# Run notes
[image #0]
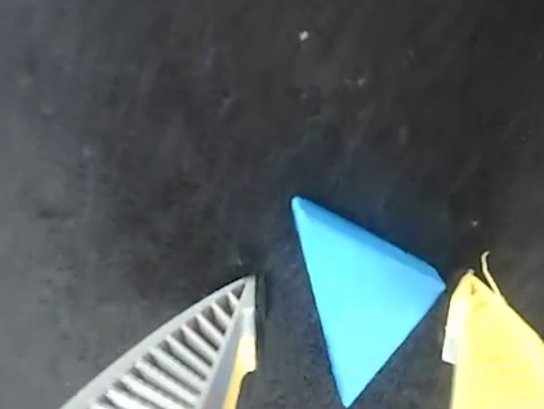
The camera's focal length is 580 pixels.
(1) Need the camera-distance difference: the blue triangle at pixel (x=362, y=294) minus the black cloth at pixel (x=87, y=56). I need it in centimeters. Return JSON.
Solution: {"result_cm": 2.2}
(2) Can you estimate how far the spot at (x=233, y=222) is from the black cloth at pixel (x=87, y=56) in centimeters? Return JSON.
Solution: {"result_cm": 4.2}
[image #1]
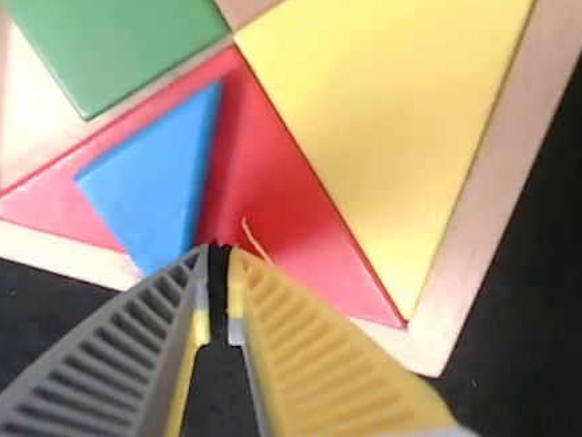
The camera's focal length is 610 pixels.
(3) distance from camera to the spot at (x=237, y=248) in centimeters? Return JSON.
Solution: {"result_cm": 12.8}
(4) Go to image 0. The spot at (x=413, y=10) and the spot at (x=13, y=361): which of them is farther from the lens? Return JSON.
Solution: {"result": "spot at (x=13, y=361)"}
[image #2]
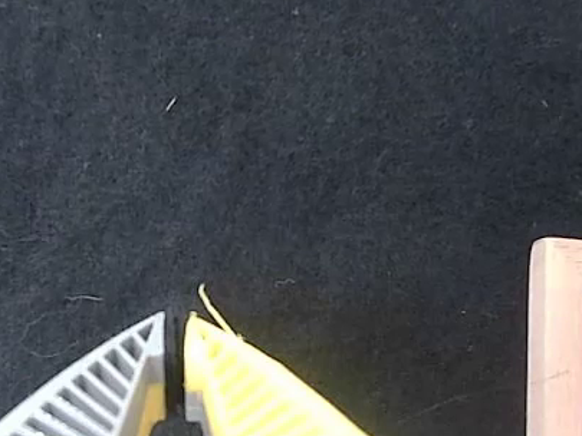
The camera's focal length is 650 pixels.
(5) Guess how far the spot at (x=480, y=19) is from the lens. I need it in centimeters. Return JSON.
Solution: {"result_cm": 18.0}
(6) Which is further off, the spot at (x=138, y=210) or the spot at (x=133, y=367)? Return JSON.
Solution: {"result": "spot at (x=138, y=210)"}
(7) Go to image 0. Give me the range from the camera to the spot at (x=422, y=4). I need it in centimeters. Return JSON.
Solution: {"result_cm": 10.1}
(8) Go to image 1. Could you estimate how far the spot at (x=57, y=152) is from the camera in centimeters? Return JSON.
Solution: {"result_cm": 13.1}
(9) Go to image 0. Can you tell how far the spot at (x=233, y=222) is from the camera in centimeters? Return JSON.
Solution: {"result_cm": 12.0}
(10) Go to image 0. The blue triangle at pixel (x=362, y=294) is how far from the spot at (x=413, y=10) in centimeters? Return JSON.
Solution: {"result_cm": 5.7}
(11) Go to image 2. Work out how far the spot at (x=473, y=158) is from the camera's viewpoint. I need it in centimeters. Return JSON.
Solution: {"result_cm": 17.0}
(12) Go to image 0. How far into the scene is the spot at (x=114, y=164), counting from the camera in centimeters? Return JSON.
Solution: {"result_cm": 11.2}
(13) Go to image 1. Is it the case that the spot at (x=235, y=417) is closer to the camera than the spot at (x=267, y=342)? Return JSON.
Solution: {"result": false}
